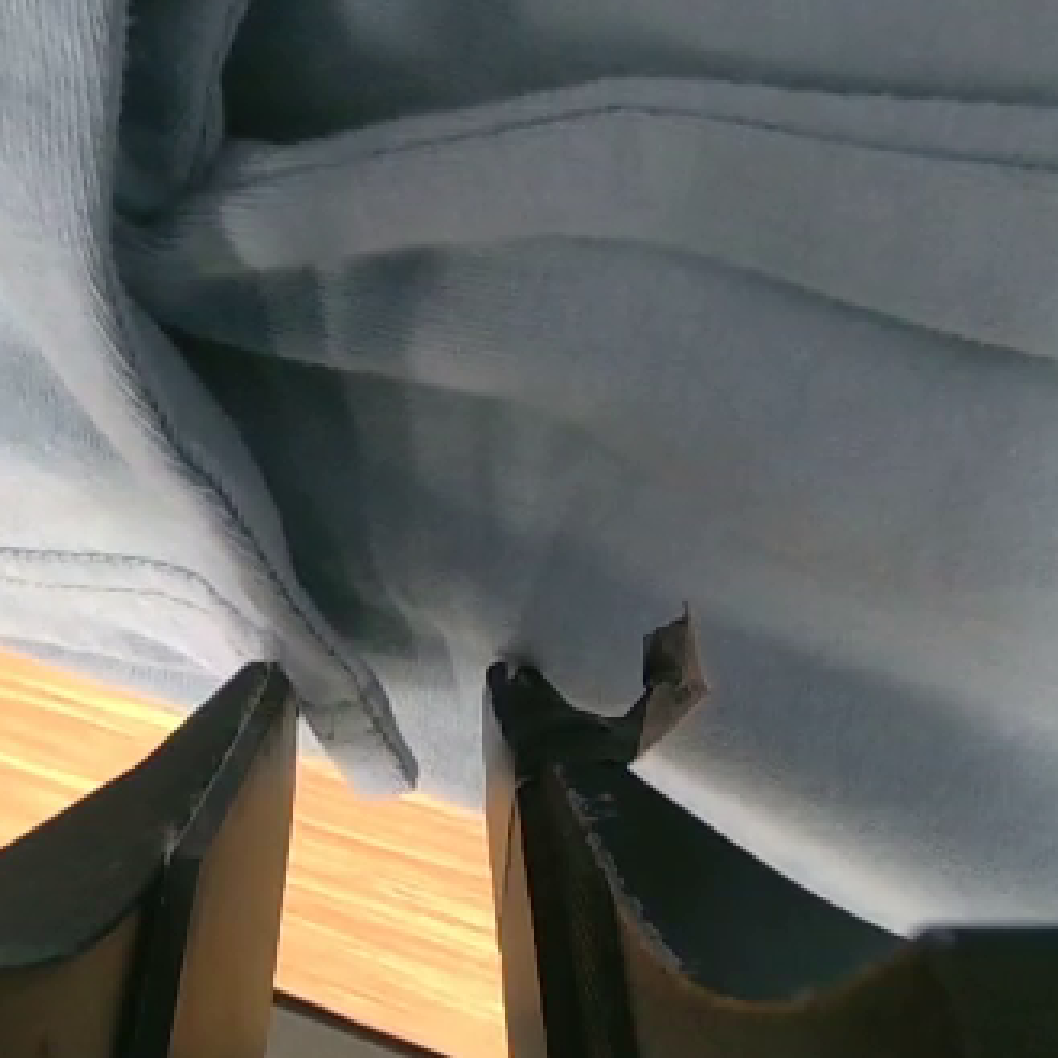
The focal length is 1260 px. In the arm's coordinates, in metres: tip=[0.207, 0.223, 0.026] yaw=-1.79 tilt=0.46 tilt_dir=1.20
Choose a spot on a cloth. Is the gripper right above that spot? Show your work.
Cloth: at (844, 207)
Going straight down, the gripper lands at: (386, 687)
Gap right in the image ~ 0.035 m
Gap up in the image ~ 0.069 m
Image right, in the arm's axes = (cos(yaw), sin(yaw)) = (cos(-1.79), sin(-1.79)) = (-0.217, -0.976)
Image up, in the arm's axes = (-sin(yaw), cos(yaw)) = (0.976, -0.217)
Move = gap right * image right + gap up * image up = 0.035 * (-0.217, -0.976) + 0.069 * (0.976, -0.217) = (0.060, -0.049) m
Target = tip + move = (0.207, 0.223) + (0.060, -0.049) = (0.267, 0.174) m
Length of the move = sqrt(0.060**2 + (-0.049)**2) = 0.077 m
Lined up (within 0.02 m)? 0.077 >= 0.02, so no
